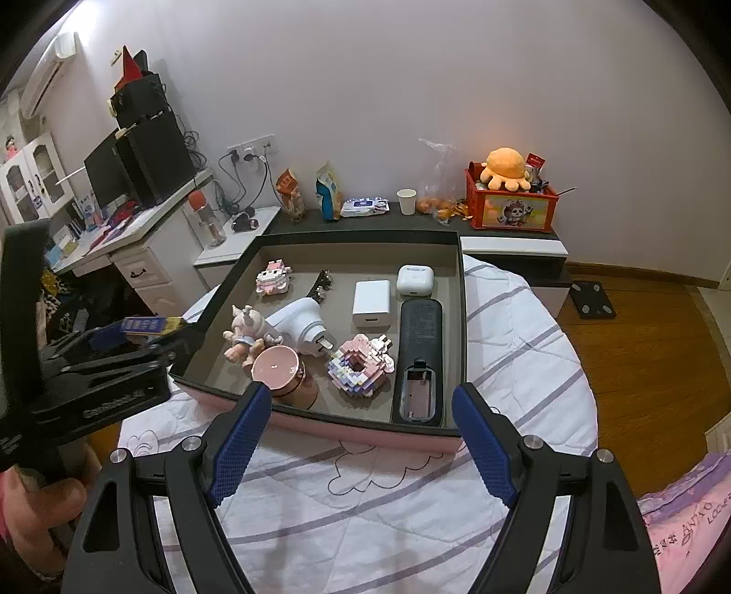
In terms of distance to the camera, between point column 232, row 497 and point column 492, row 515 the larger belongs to point column 232, row 497.
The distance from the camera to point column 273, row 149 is 102 centimeters.
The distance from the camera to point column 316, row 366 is 29 centimeters.
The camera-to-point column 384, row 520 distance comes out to 18 centimeters.
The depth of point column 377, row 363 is 24 centimeters.
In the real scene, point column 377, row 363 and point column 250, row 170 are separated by 121 centimeters, point to point.
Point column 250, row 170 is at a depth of 109 centimeters.
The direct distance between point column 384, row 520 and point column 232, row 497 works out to 14 centimeters.
